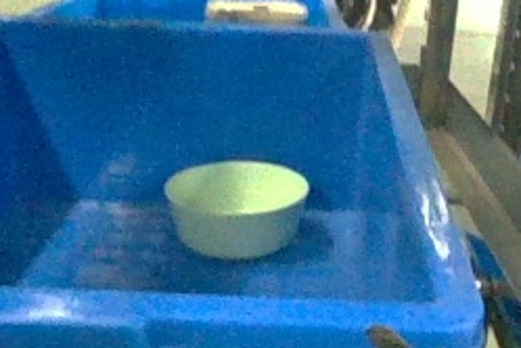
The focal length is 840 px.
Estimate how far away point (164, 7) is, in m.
1.109
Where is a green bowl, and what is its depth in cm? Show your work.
Position in the image: (227, 229)
Edges: (172, 209), (302, 209)
Apparent span = 302 − 172 = 130 px
Actual span ≈ 10.3 cm
Depth = focal length × actual span ÷ apparent span = 840 × 10.3 ÷ 130 = 66.6 cm
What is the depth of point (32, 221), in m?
0.727
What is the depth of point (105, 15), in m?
1.093
